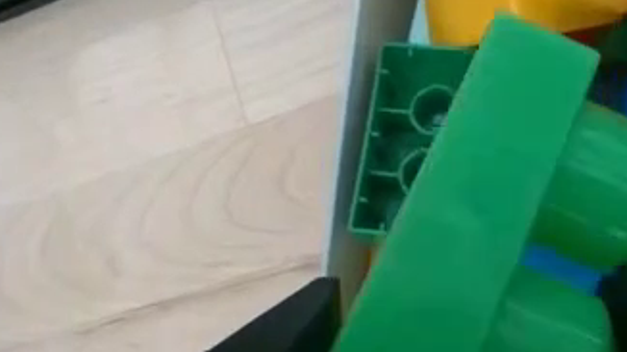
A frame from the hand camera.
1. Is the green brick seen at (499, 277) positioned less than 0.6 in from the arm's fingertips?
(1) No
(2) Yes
1
